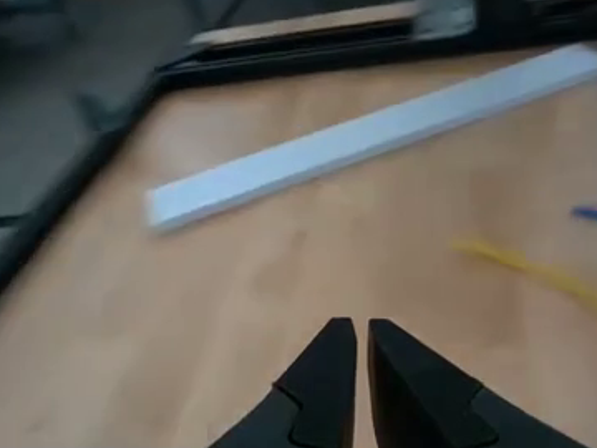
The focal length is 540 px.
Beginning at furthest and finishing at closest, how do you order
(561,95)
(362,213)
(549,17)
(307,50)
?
(307,50)
(549,17)
(561,95)
(362,213)

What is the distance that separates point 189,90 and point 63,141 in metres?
1.980

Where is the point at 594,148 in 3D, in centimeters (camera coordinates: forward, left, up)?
(36.6, -20.5, 5.2)

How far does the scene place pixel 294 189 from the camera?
404 mm

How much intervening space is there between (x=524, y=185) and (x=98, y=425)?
295mm

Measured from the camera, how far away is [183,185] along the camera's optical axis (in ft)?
1.399

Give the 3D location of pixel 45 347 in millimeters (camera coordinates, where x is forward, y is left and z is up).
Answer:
(331, 155, -76)

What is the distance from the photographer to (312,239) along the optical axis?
13.97 inches

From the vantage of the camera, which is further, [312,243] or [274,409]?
[312,243]

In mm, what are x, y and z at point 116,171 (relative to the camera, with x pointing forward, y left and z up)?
(487, 161, 46)

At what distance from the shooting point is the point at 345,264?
1.080 ft

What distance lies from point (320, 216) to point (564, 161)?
17.1cm

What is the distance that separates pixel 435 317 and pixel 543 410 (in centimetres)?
7.2

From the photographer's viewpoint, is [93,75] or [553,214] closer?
[553,214]

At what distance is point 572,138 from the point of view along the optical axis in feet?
1.247

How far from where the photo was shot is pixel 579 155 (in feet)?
1.191

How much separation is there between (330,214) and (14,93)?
122.07 inches

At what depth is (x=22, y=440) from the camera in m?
0.279

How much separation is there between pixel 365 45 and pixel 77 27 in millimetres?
3697

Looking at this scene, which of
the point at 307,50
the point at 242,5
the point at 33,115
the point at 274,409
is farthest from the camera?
the point at 242,5

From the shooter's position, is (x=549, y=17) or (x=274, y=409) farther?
(x=549, y=17)

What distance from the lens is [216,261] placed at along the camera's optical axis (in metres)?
0.359

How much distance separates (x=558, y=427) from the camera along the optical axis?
8.72 inches
